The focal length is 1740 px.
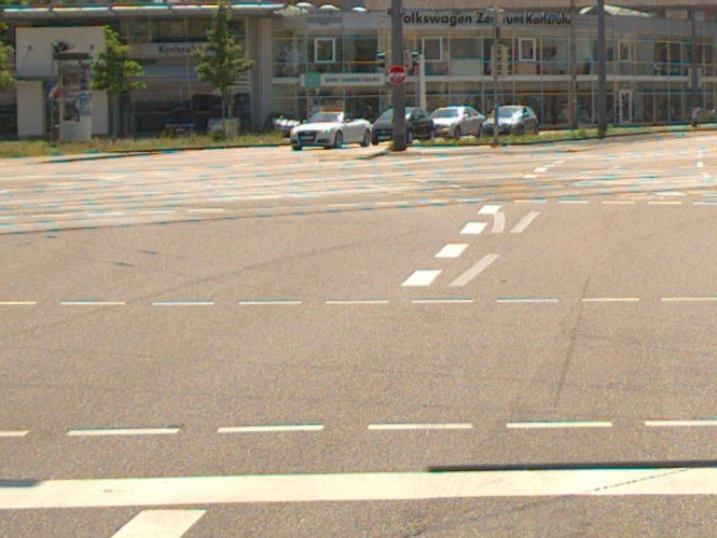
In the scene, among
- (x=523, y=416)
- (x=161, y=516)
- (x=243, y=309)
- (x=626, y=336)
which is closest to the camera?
(x=161, y=516)

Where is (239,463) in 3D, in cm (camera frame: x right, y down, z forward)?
(-50, 80, 790)

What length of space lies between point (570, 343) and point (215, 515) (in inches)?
203

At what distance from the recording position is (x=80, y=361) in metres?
11.2

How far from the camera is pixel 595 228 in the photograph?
72.8ft

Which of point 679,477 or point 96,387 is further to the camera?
point 96,387

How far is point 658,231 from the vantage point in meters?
21.7

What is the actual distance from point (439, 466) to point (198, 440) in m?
1.28

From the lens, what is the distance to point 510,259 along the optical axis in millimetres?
18215

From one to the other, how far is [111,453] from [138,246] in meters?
12.2

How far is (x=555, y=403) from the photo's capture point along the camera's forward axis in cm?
927

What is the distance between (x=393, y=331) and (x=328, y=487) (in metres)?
5.07

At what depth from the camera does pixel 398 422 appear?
8.88 meters

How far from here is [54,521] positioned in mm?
7023

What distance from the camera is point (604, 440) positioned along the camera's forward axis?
823 centimetres

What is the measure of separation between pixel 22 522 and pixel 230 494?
0.85 meters

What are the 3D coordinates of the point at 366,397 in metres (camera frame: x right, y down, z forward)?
(0.05, 0.65, 9.50)

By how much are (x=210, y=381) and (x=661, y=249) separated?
32.2 ft

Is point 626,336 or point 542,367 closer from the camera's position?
point 542,367

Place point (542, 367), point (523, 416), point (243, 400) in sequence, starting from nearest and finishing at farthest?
point (523, 416) < point (243, 400) < point (542, 367)

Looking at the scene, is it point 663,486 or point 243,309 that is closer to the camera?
point 663,486

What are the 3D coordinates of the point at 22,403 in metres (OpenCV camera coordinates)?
(-1.72, 0.66, 9.56)

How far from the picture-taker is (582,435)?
8357 mm
